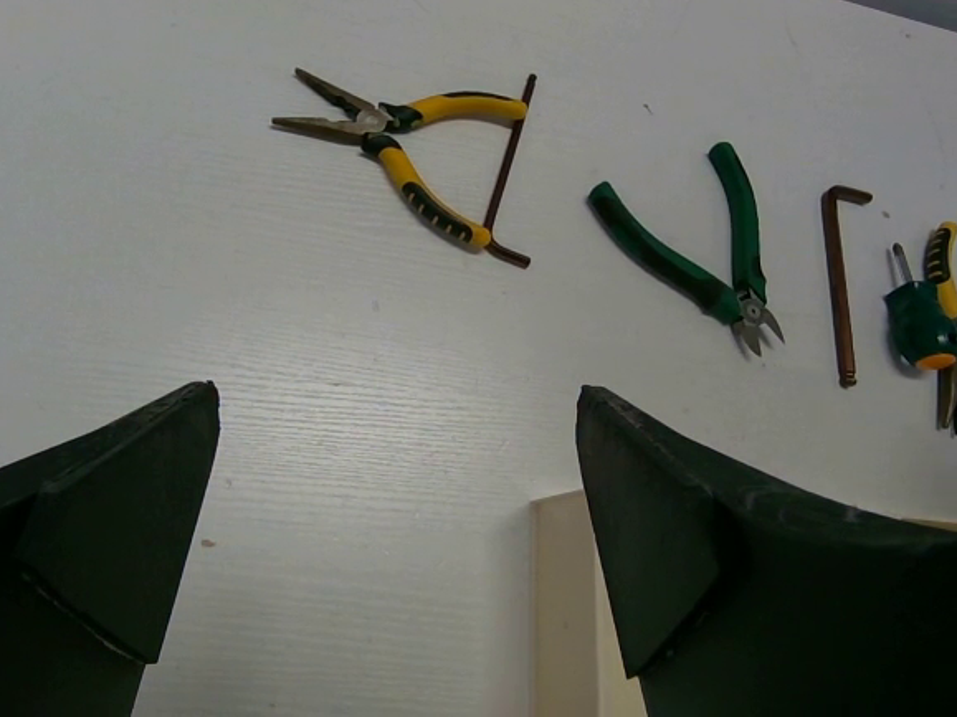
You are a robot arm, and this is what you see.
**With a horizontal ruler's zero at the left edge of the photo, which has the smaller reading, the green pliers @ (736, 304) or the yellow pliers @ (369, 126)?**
the yellow pliers

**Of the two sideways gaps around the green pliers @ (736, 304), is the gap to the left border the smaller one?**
no

